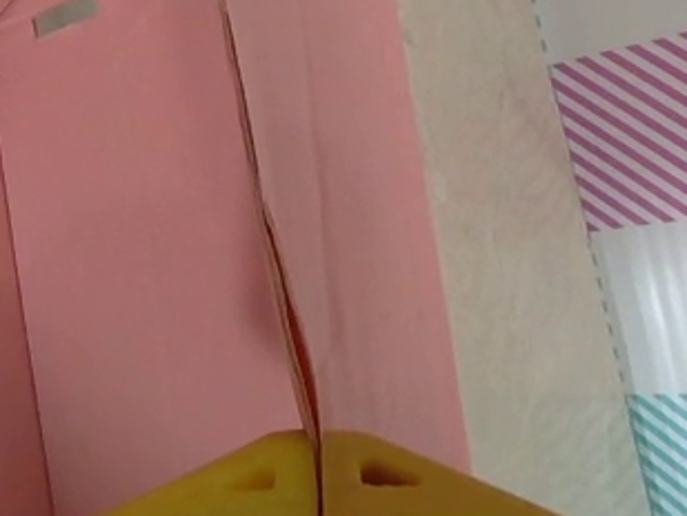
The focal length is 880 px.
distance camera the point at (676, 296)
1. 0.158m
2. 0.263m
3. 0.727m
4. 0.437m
4
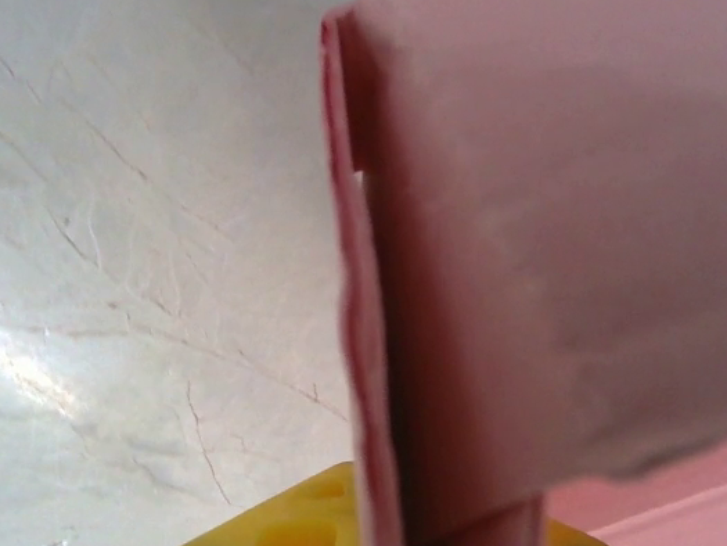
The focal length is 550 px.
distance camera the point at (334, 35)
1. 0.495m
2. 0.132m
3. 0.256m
2
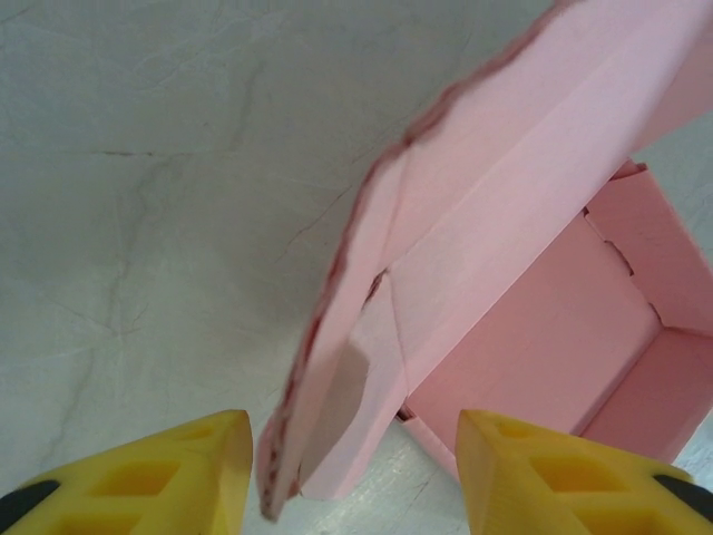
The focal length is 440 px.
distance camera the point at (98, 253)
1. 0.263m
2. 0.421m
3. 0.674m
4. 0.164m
4
